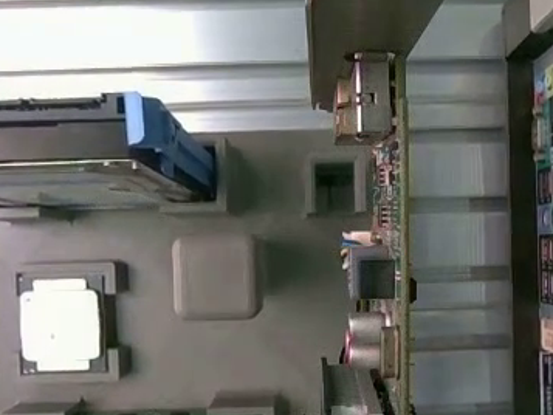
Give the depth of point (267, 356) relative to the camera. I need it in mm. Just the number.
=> 344
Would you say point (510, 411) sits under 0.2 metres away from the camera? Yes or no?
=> no
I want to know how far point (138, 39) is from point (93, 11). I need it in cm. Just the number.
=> 3.0
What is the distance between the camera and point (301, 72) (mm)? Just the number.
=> 358
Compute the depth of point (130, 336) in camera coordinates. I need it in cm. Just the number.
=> 34.9
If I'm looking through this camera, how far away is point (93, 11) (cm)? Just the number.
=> 36.8
